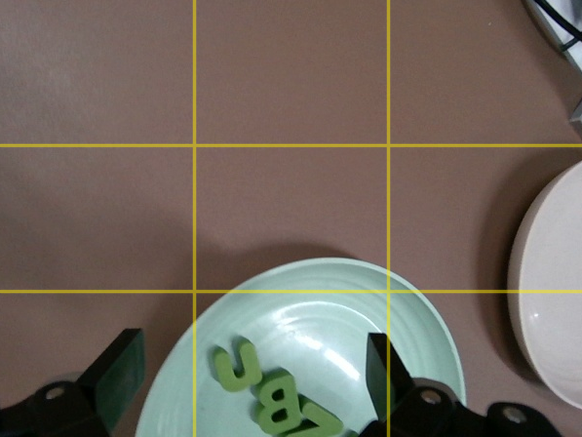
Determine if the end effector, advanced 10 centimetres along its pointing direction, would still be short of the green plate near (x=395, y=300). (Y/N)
N
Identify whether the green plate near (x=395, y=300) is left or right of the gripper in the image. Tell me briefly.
My answer: right.
